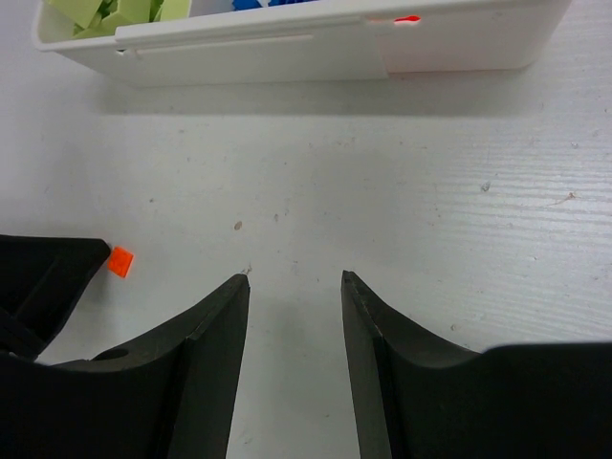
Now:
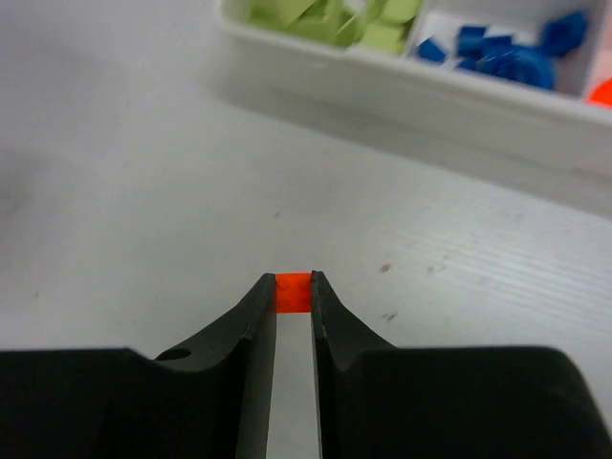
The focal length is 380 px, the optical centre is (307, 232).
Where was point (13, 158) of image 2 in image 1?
out of view
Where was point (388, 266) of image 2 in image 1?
[240, 223]
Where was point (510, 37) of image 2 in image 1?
out of view
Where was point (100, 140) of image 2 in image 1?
[27, 173]
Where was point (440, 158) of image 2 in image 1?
[274, 105]
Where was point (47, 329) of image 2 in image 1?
hidden
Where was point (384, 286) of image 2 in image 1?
[239, 243]
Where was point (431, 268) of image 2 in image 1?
[277, 215]
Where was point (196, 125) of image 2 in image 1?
[87, 140]
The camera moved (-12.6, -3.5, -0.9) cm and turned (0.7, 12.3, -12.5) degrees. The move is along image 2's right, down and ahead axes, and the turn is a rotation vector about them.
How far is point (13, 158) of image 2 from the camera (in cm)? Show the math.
Same point in image 1: out of view, so can't triangulate
Estimated depth ≈ 26.2 cm
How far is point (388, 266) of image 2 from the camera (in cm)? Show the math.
Same point in image 1: (240, 223)
Lens distortion: small
With the camera's turn undone = (240, 223) rotated by (-0.7, -12.3, 12.5) degrees = (155, 203)
Shift in x = 155 - 388 = -233 px
Pixels from centre = 155 - 307 = -152 px
Depth = (focal length · move right - pixels from centre · move ahead) / shift = (380 · (-12.6) - (-152) · (-0.9)) / (-233) = (-4788 - 136.8) / (-233) = -4924.8 / (-233) = 21.1 cm
